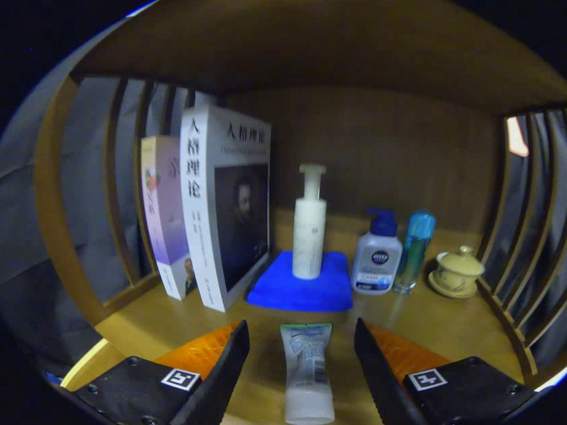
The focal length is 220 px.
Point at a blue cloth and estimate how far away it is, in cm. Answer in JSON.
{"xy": [284, 292], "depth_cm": 27.2}
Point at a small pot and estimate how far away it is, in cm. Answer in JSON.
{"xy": [456, 274], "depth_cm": 26.2}
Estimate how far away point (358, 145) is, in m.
0.324
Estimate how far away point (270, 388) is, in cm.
15.3
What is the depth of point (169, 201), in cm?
22.0
